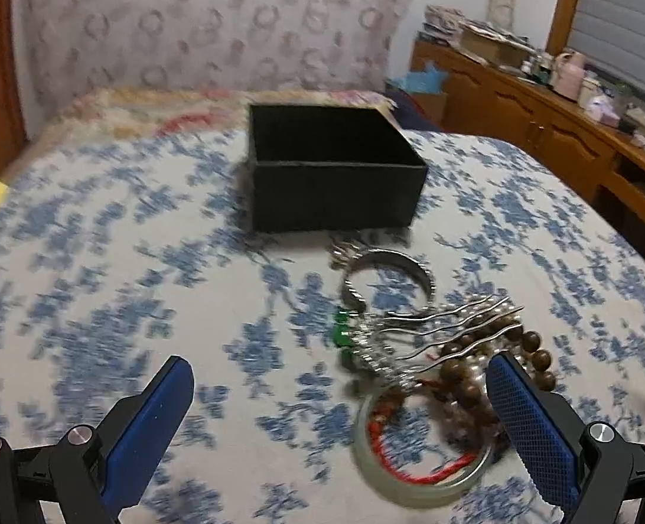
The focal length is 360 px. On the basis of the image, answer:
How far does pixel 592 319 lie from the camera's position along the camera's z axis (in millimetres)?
232

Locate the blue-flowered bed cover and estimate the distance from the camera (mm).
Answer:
(64, 325), 179 mm

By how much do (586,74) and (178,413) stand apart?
6.357ft

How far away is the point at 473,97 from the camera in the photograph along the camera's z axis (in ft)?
5.342

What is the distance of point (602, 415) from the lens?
168 millimetres

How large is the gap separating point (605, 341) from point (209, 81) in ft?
7.071

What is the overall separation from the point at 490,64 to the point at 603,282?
1676mm

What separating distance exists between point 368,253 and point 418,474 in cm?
15.0

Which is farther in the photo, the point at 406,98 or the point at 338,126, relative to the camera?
the point at 406,98

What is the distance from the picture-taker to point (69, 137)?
0.879m

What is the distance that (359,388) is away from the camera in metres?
0.180

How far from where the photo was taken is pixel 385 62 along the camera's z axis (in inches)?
79.22

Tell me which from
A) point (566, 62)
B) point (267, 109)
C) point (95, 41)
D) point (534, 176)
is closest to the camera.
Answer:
point (267, 109)

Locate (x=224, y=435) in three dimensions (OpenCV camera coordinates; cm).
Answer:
(-4.7, 8.1, 15.3)

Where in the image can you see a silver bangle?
(388, 260)

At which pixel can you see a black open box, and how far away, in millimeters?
(335, 184), 245 millimeters

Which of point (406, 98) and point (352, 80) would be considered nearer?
point (406, 98)

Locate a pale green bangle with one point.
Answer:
[416, 497]

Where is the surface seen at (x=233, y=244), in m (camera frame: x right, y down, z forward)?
(-0.063, -0.012, 0.252)

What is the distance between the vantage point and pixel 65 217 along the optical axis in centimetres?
25.2

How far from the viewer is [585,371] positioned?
0.638 feet
